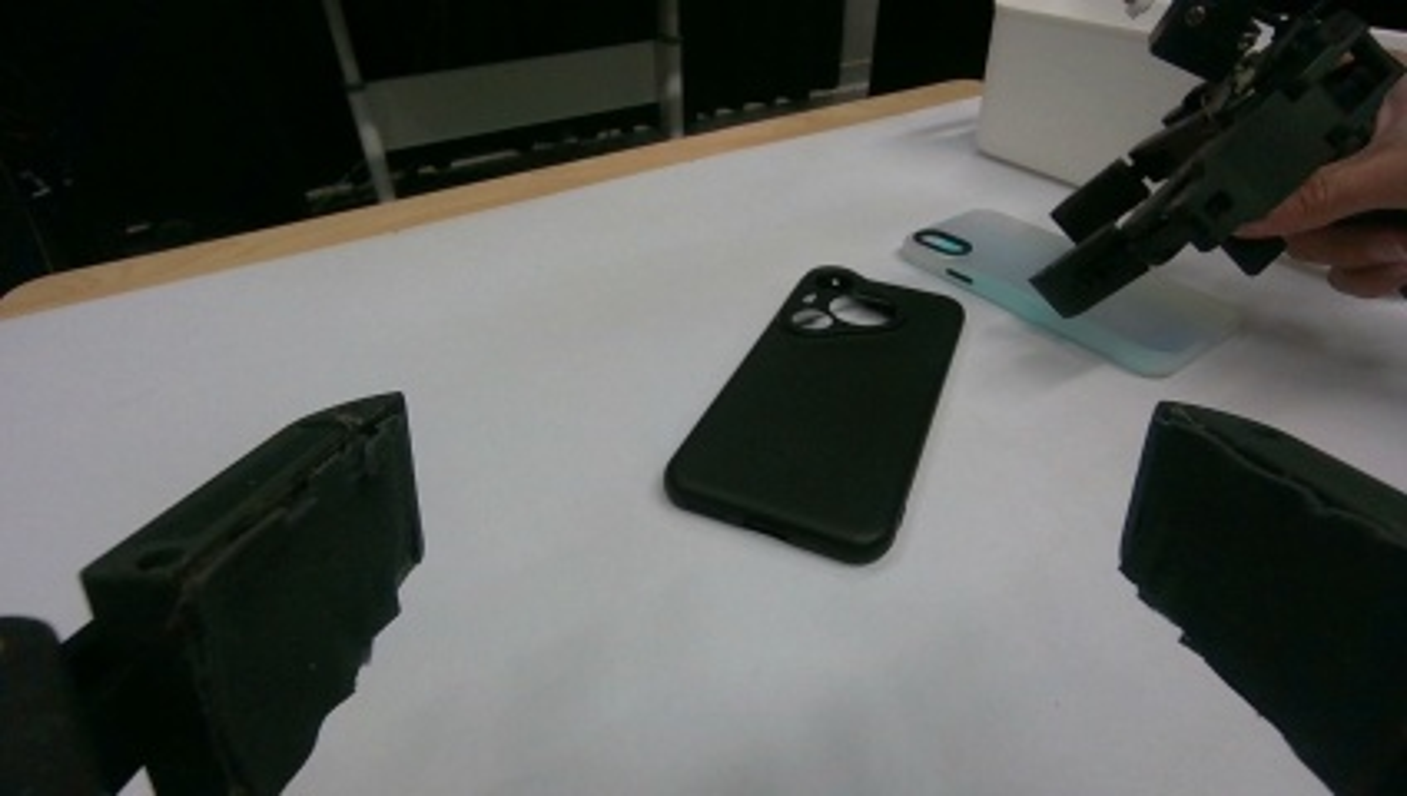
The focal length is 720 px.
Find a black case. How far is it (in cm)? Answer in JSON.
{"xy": [821, 406], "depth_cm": 26.4}
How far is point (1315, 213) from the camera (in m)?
0.259
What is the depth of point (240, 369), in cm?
29.9
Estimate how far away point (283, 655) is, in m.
0.065
